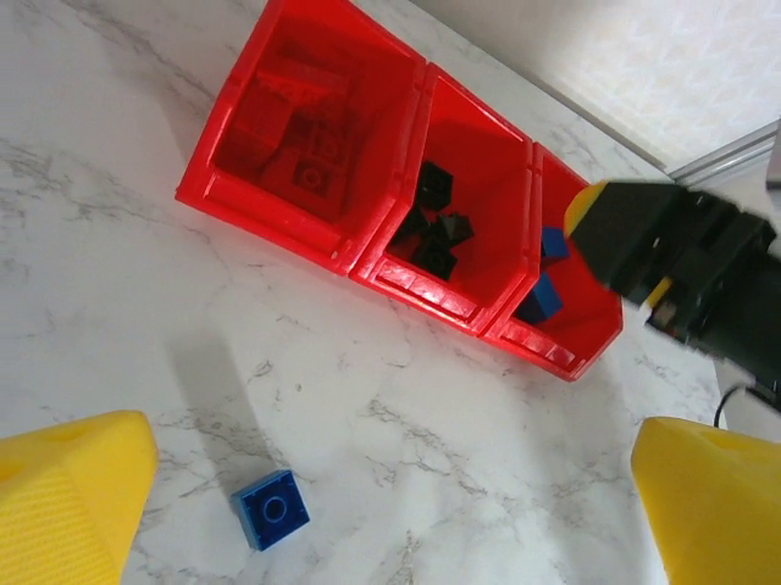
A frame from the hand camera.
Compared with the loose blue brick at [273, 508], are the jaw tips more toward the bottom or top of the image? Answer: top
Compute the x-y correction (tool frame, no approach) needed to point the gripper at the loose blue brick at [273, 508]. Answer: left: 6.8 centimetres, down: 16.7 centimetres
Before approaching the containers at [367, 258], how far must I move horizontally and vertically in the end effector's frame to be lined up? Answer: left: 1.9 centimetres, down: 6.9 centimetres
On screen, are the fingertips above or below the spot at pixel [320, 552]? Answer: above
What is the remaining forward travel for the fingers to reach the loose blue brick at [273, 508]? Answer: 10.3 centimetres
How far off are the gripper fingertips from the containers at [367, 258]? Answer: 23.5 centimetres
